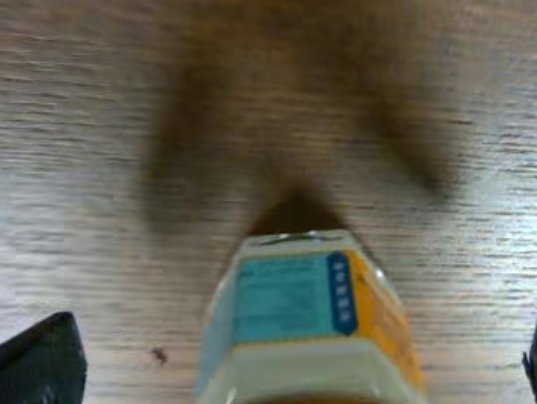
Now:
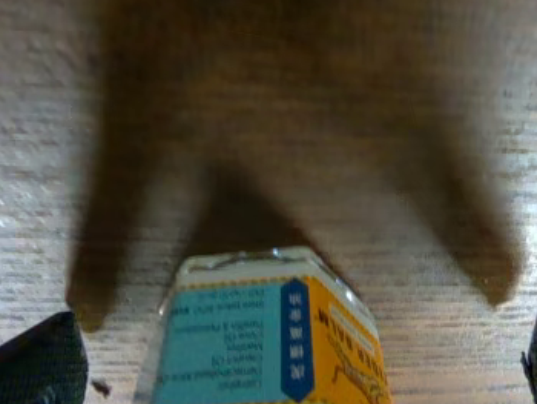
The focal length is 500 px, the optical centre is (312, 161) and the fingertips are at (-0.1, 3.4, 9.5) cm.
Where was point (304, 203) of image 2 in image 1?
[344, 192]
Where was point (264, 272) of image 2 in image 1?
[312, 246]
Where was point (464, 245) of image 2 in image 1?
[474, 231]
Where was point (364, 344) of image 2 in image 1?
[392, 309]
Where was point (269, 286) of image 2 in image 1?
[316, 256]
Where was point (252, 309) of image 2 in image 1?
[304, 273]
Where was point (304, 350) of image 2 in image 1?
[349, 302]
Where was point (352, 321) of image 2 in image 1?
[382, 292]
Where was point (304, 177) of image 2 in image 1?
[345, 169]
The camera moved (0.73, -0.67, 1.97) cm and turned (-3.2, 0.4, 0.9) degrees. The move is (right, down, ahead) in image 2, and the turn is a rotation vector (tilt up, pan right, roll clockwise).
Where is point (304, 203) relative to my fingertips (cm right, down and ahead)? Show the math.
Same point in image 1: (344, 192)
Lens distortion: small
Without the rotation = (344, 192) rotated by (3.2, -0.4, -0.9) degrees = (341, 164)
Disparity in y = 164 - 203 = -39 px
Pixels from centre = 164 - 161 = 3 px
Depth = (focal length * move down - pixels from centre * move ahead) / disparity = (500 * (-0.67) - 3 * 1.97) / (-39) = (-335 - 5.91) / (-39) = -340.91 / (-39) = 8.7 cm
Right of the camera = (x - centre x) * depth / focal length = (304 - 312) * 8.7 / 500 = -0.1 cm
Down from the camera = (y - centre y) * depth / focal length = (203 - 161) * 8.7 / 500 = 0.7 cm
Offset = (right, down, depth) - fingertips = (-0.1, 0.7, 8.7) - (-0.1, 3.4, 9.5) = (0.0, -2.7, -0.8) cm
Would closing now pinch that exact spot? no
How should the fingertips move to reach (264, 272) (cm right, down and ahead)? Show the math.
Same point in image 1: (312, 246)
Lens distortion: small
Without the rotation = (312, 246) rotated by (3.2, -0.4, -0.9) degrees = (310, 218)
Disparity in y = 218 - 272 = -54 px
Pixels from centre = 218 - 161 = 57 px
Depth = (focal length * move down - pixels from centre * move ahead) / disparity = (500 * (-0.67) - 57 * 1.97) / (-54) = (-335 - 112.29) / (-54) = -447.29 / (-54) = 8.3 cm
Right of the camera = (x - centre x) * depth / focal length = (264 - 312) * 8.3 / 500 = -0.8 cm
Down from the camera = (y - centre y) * depth / focal length = (272 - 161) * 8.3 / 500 = 1.8 cm
Offset = (right, down, depth) - fingertips = (-0.8, 1.8, 8.3) - (-0.1, 3.4, 9.5) = (-0.7, -1.6, -1.2) cm
Would closing now pinch that exact spot? no
